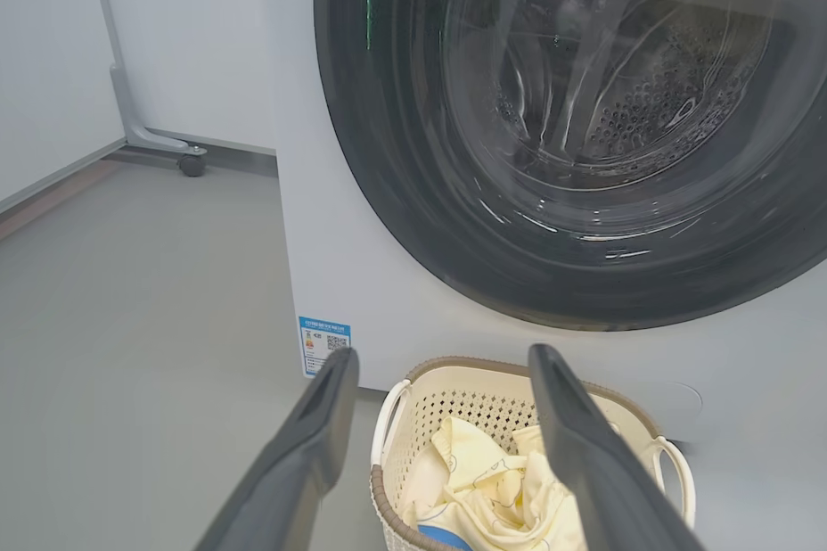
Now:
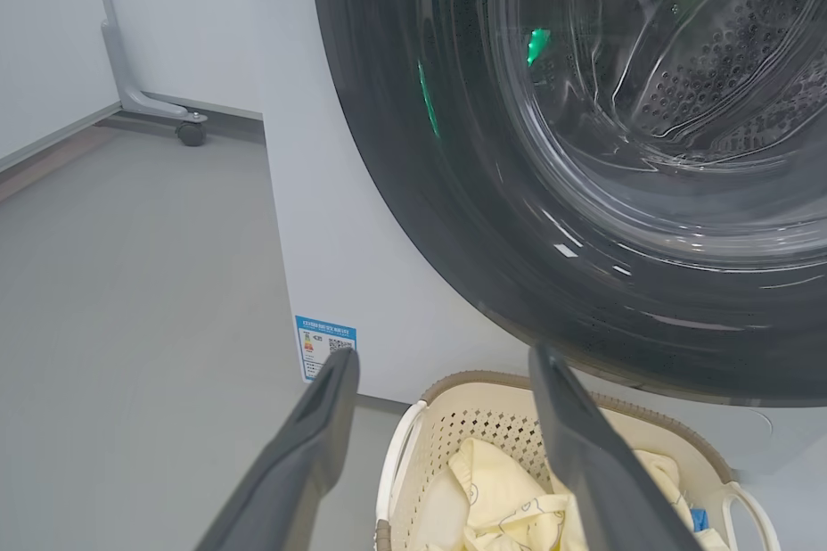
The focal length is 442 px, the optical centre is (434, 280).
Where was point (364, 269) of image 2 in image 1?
[357, 273]
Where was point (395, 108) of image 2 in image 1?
[381, 147]
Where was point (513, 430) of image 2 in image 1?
[485, 408]
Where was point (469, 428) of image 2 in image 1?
[447, 408]
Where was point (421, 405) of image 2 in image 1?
[404, 383]
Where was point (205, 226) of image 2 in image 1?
[209, 248]
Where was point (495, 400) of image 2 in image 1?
[469, 382]
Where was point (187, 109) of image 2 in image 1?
[188, 143]
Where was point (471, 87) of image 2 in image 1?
[437, 131]
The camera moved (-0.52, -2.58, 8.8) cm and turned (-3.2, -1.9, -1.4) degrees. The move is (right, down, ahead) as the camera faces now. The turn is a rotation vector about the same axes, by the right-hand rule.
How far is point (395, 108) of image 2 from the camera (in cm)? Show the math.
In image 1: (381, 147)
Lens distortion: small
Without the rotation = (381, 147) rotated by (3.2, 1.9, 1.4) degrees = (399, 119)
Shift in y = 119 − 108 = 11 px
Pixels from centre = 119 − 280 = -161 px
Depth = (focal length × move down − pixels from centre × move ahead) ÷ shift = (442 × (-2.58) − (-161) × 8.8) ÷ 11 = (-1140.36 − (-1416.8)) ÷ 11 = 276.44 ÷ 11 = 25.1 cm
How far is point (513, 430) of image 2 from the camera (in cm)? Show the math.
In image 1: (485, 408)
Lens distortion: small
Without the rotation = (485, 408) rotated by (3.2, 1.9, 1.4) degrees = (496, 383)
Shift in y = 383 − 430 = -47 px
Pixels from centre = 383 − 280 = 103 px
Depth = (focal length × move down − pixels from centre × move ahead) ÷ shift = (442 × (-2.58) − 103 × 8.8) ÷ (-47) = (-1140.36 − 906.4) ÷ (-47) = -2046.76 ÷ (-47) = 43.5 cm
